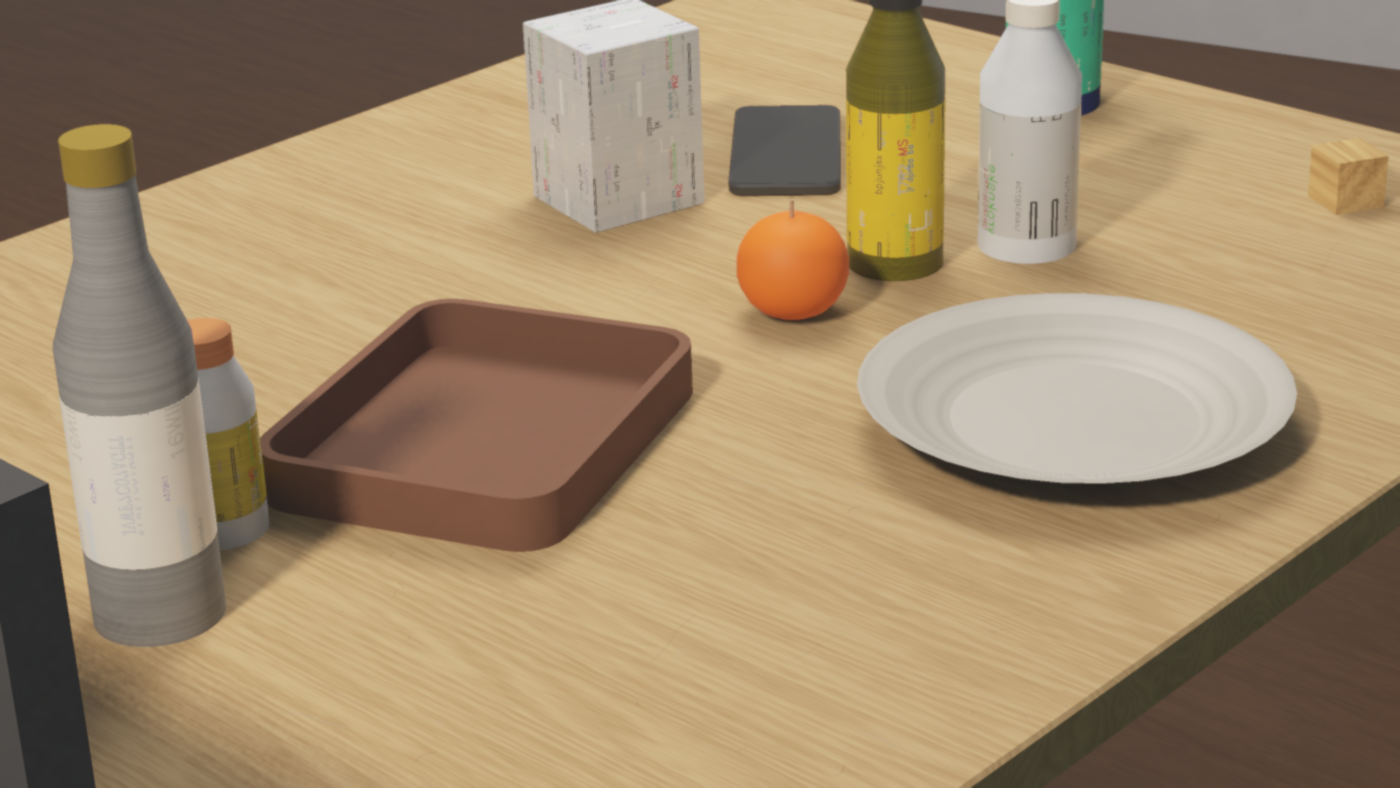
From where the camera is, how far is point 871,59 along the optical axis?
1493 mm

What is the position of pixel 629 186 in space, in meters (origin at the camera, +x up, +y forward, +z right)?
(0.125, 1.620, -0.042)

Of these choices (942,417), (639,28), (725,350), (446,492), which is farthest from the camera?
(639,28)

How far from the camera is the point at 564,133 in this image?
5.309ft

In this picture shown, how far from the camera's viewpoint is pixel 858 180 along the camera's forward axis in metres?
1.525

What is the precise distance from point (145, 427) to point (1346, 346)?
654mm

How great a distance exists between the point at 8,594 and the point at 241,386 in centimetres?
57.8

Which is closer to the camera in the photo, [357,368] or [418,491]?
[418,491]

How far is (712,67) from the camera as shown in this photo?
6.185 ft

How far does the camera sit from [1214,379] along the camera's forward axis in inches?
54.71

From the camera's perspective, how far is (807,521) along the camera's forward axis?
1287mm

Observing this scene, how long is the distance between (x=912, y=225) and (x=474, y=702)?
489 mm

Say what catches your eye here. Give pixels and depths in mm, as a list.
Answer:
- plate [1077, 388]: 1399 mm
- bottle [1029, 139]: 1525 mm

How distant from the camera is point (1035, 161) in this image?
1.530 meters

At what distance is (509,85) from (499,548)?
66.0 cm

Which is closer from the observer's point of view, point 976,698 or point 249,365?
point 976,698

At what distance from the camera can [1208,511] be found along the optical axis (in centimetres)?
128.4

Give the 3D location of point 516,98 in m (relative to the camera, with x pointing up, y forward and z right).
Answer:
(0.202, 1.839, -0.125)
